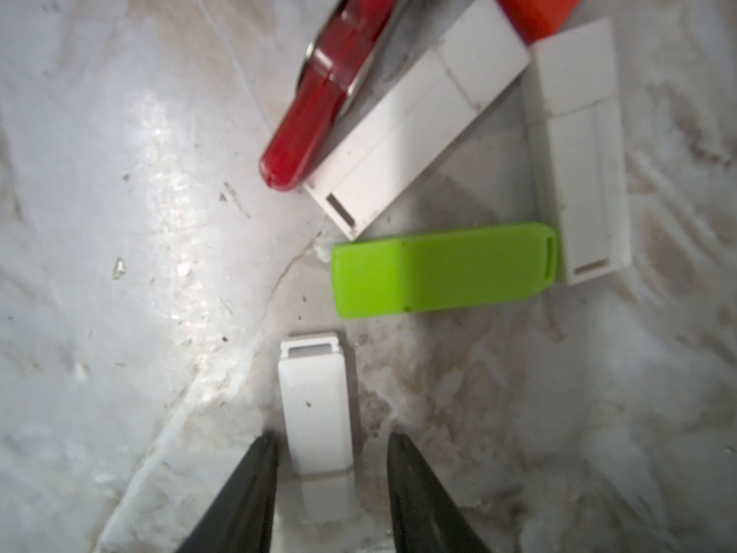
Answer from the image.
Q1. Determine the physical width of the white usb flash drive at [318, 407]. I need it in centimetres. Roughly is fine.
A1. Around 2 centimetres

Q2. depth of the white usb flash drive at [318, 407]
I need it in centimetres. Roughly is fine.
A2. Around 9 centimetres

